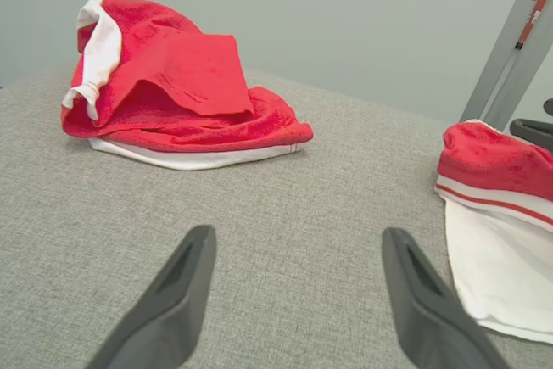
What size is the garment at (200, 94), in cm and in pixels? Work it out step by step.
Actual size ≈ 16.5 cm
Edge pixels: (78, 64), (296, 118)
Size in pixels = √((296 - 78)² + (118 - 64)²) = 225 px
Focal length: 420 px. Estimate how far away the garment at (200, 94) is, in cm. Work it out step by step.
Distance = focal length · actual size / size in pixels = 420 · 16.5 / 225 = 30.8 cm
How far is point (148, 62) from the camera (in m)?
0.288
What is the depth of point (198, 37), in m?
0.336
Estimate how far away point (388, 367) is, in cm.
19.7
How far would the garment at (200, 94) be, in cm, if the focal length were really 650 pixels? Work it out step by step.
Distance = focal length · actual size / size in pixels = 650 · 16.5 / 225 = 47.7 cm
